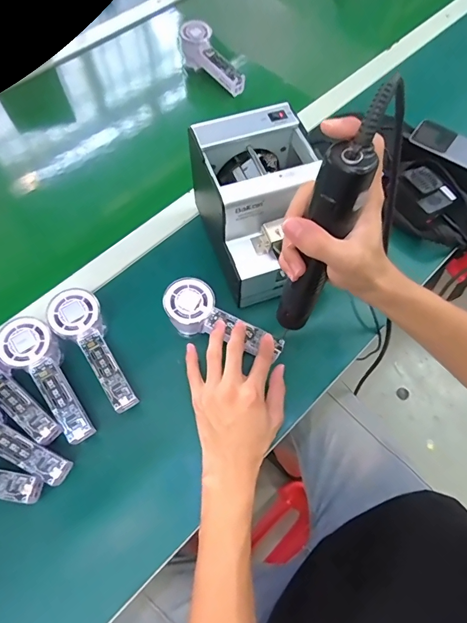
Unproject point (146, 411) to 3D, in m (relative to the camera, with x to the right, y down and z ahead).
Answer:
(-0.106, 0.122, 0.481)

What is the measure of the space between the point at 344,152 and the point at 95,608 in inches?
23.74

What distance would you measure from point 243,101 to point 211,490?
2.159ft

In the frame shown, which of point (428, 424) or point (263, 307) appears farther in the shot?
point (428, 424)

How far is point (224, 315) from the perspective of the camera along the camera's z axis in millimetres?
473

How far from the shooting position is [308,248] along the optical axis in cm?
29.1

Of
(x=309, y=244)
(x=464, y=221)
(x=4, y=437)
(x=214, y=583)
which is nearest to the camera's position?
(x=309, y=244)

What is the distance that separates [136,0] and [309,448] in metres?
1.308

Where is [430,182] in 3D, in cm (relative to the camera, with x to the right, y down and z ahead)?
(27.4, -18.0, 55.0)

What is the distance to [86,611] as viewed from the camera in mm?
504

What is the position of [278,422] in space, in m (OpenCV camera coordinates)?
(0.048, 0.118, 0.420)

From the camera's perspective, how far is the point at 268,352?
442 millimetres

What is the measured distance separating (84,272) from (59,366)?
0.151 meters

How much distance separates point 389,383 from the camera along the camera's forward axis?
1.236 meters

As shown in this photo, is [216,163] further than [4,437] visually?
Yes

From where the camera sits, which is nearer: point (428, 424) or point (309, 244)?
point (309, 244)

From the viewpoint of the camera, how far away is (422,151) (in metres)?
0.587

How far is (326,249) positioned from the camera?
0.289m

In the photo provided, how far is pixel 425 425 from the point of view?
122.3cm

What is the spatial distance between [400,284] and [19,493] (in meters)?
0.413

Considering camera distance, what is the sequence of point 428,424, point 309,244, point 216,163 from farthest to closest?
point 428,424 → point 216,163 → point 309,244

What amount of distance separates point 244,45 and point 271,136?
0.768 meters

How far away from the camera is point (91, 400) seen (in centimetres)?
46.0
